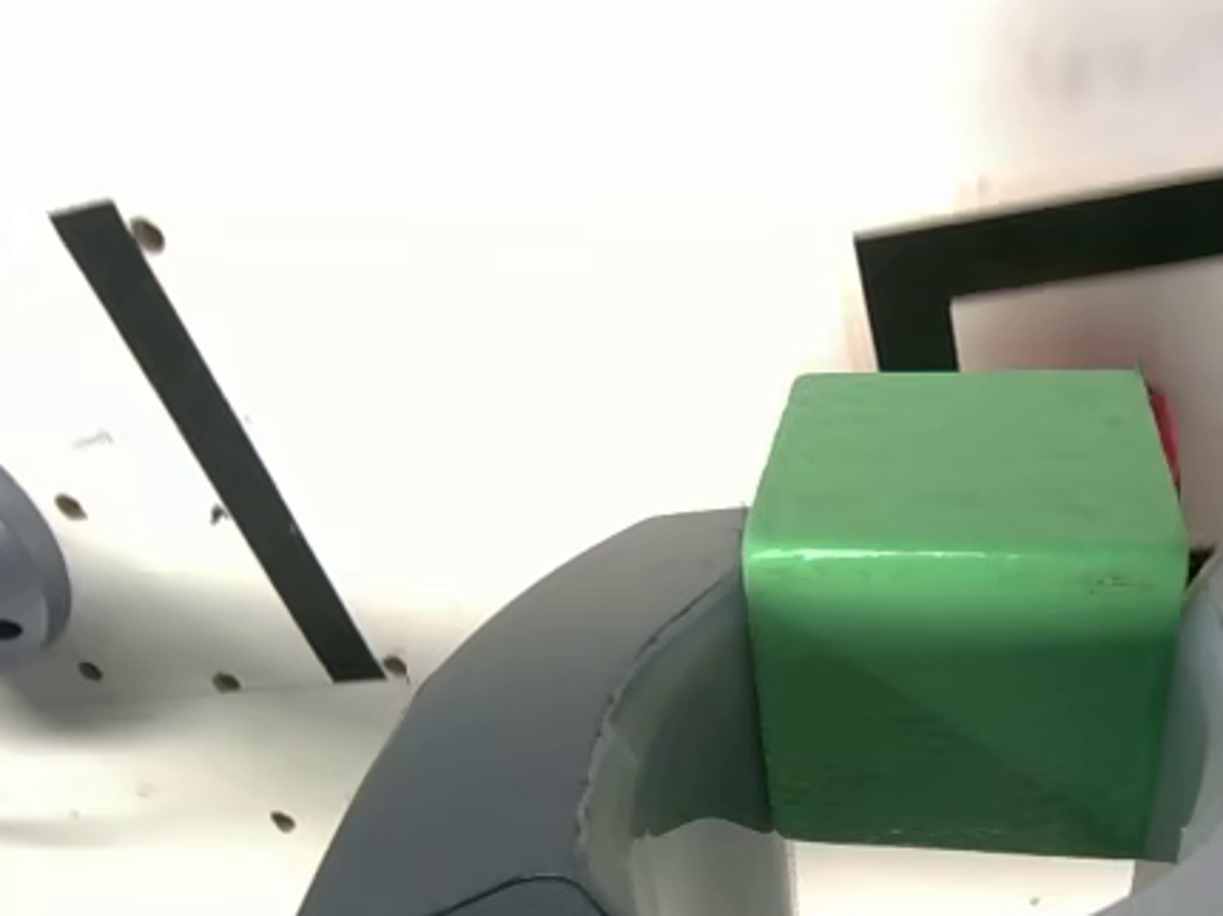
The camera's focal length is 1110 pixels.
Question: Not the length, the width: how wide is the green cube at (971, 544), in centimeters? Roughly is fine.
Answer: Approximately 4 cm.

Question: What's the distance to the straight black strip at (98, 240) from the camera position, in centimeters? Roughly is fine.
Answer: It's roughly 27 cm from the lens.

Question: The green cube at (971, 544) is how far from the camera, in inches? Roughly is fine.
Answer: The depth is 4 in.

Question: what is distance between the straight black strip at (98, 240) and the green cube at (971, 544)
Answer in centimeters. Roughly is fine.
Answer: Roughly 26 cm in a straight line.

